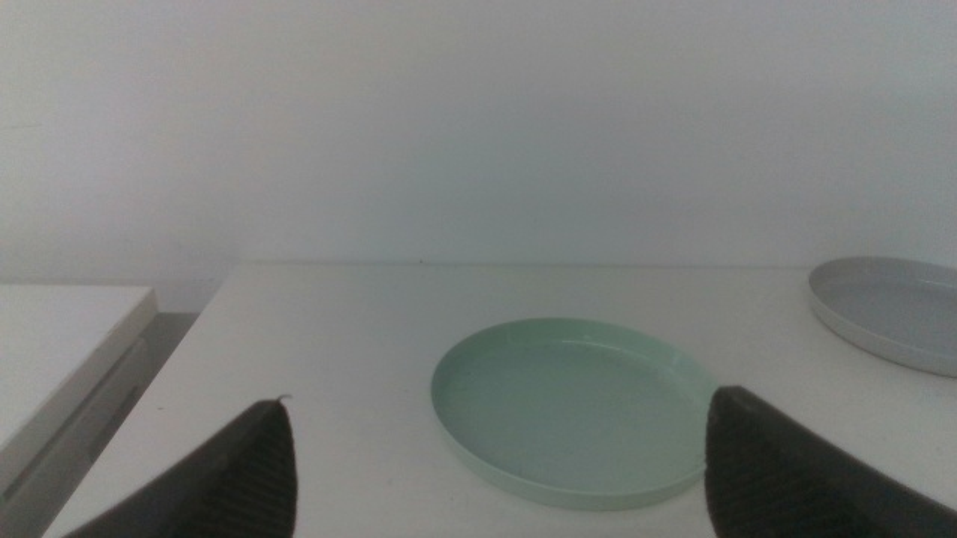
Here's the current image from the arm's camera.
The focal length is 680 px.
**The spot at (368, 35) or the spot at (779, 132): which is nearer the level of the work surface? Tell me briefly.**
It's the spot at (779, 132).

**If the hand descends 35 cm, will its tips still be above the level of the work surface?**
No.

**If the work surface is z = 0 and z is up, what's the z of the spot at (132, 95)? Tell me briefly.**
Its height is 15.6 cm.

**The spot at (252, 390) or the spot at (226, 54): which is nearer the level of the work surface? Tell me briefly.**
The spot at (252, 390) is lower.

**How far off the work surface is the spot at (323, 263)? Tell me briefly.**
Its height is 0.0 cm.

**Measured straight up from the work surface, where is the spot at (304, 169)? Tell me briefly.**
It's 9.2 cm up.

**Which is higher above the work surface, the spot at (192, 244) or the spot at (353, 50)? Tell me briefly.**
It's the spot at (353, 50).

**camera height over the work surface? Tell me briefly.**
The camera is at 26.6 cm.

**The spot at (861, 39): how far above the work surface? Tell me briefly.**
It's 21.0 cm up.

